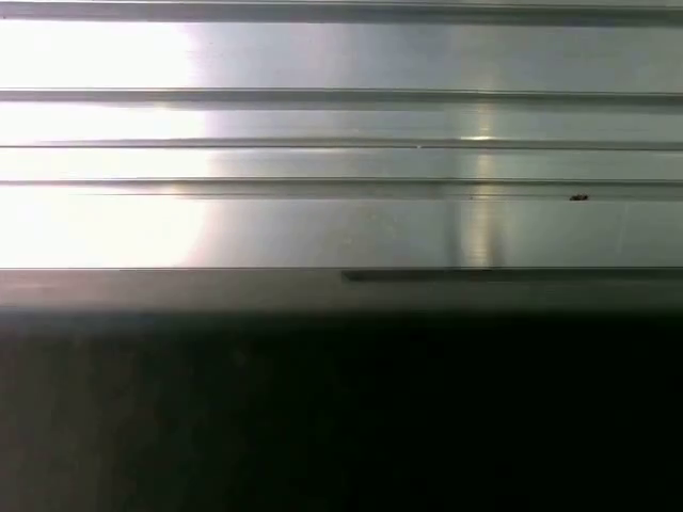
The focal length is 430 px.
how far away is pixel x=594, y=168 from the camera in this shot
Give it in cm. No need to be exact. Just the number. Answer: 20
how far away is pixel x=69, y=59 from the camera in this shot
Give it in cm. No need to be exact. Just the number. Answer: 19
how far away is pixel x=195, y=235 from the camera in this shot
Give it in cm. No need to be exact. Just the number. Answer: 20
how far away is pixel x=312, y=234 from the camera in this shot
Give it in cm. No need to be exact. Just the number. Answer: 20
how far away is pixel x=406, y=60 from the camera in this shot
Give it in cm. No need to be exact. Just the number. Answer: 19
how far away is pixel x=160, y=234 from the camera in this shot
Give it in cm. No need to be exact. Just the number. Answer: 19
